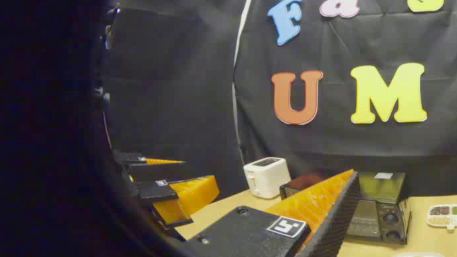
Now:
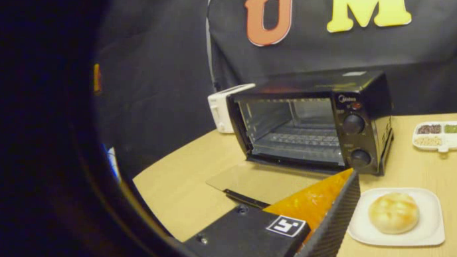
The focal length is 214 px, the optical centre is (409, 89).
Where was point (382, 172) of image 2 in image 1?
[406, 242]
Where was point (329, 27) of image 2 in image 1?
[353, 119]
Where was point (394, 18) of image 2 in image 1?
[412, 115]
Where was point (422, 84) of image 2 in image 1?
[435, 171]
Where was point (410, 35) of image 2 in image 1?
[425, 131]
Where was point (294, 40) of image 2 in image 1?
[320, 123]
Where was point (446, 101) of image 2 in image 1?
[454, 184]
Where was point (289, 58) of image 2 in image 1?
[315, 138]
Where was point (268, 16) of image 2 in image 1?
[294, 97]
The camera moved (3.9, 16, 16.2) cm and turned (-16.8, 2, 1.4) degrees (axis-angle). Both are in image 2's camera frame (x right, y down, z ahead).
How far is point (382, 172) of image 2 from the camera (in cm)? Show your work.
Same point in image 1: (406, 242)
Lens distortion: too large to triangulate
Depth by eye ≈ 39.7 cm
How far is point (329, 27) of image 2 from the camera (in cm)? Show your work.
Same point in image 1: (353, 119)
Lens distortion: too large to triangulate
Depth by eye ≈ 81.2 cm
